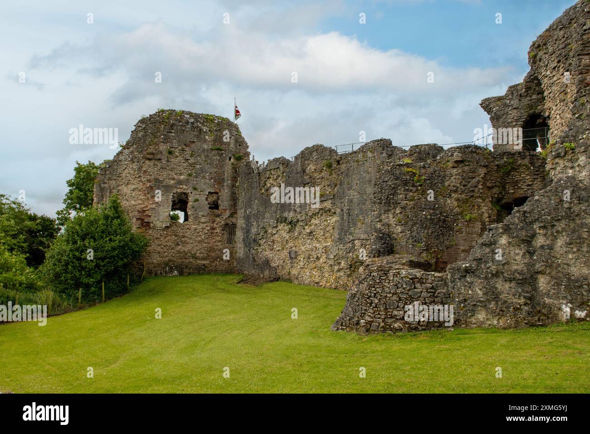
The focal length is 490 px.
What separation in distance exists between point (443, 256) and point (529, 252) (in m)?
5.82

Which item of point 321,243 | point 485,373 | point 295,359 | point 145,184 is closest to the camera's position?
point 485,373

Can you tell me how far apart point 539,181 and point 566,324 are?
7832 mm

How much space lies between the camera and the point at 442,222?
18125 mm

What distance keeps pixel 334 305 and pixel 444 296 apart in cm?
613

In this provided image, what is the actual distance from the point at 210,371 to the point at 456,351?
562cm

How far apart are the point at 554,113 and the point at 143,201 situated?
22.7 meters

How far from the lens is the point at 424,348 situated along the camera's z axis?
1136 cm

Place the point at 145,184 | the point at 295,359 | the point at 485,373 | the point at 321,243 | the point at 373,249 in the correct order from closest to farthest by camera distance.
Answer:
the point at 485,373
the point at 295,359
the point at 373,249
the point at 321,243
the point at 145,184

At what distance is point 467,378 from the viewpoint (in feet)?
29.7

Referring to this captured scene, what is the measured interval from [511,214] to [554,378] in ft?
16.6

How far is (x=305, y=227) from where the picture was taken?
24.7m

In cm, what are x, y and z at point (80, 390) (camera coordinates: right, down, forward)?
(-489, 395, 1127)

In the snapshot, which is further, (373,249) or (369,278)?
(373,249)

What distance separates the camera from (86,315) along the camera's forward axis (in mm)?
22969

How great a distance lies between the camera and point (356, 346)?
40.4 feet

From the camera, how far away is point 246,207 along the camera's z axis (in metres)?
30.7

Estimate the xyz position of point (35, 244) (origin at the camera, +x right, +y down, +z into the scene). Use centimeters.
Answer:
(-2183, 227, 4156)

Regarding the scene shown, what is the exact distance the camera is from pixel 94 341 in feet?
57.0

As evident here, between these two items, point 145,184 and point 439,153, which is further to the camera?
point 145,184

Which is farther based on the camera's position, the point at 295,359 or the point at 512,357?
the point at 295,359

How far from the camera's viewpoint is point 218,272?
103 feet

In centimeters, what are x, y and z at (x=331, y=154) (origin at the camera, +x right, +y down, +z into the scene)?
(174, -296, 2325)
